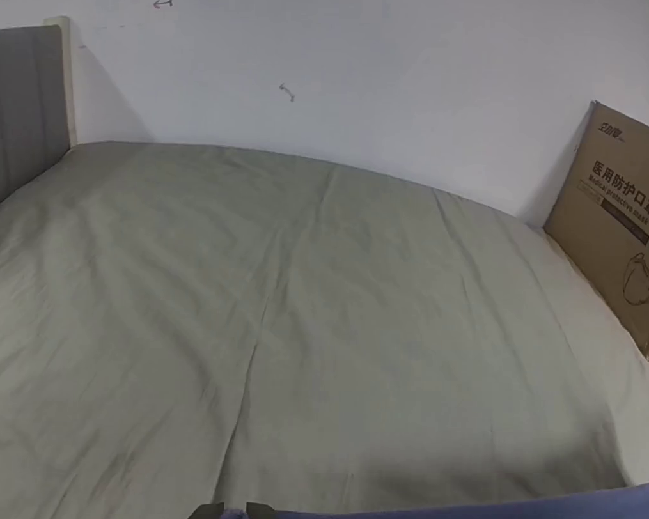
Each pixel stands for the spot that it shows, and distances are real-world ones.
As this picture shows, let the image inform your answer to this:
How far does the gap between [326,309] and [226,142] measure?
28.20 inches

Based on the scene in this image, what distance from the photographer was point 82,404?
236 millimetres

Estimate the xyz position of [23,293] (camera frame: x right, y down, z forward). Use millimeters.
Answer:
(-346, 20, 324)

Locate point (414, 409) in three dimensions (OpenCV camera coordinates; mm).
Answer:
(94, 141, 333)

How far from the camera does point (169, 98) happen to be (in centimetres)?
88.3

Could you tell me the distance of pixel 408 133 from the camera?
39.61 inches

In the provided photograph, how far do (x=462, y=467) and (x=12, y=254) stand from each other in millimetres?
608

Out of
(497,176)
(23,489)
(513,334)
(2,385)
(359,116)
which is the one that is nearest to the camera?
(23,489)

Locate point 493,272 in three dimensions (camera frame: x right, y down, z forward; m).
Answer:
(0.328, 0.010, 0.670)

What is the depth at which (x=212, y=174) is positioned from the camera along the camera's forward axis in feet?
2.433

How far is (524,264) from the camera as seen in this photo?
0.773 m

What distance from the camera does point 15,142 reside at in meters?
0.569

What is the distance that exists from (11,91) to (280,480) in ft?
2.807

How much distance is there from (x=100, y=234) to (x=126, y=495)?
391 millimetres

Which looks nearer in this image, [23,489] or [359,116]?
[23,489]

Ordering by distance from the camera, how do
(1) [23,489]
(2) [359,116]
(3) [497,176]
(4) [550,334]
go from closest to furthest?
1. (1) [23,489]
2. (4) [550,334]
3. (2) [359,116]
4. (3) [497,176]

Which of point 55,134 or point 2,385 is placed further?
point 55,134

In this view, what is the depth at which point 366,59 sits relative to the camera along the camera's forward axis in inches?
35.18

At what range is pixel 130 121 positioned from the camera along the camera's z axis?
89.3 centimetres

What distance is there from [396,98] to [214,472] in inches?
38.89

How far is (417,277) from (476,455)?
0.975 feet

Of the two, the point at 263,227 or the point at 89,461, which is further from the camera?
the point at 263,227

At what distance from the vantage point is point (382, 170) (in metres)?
1.058
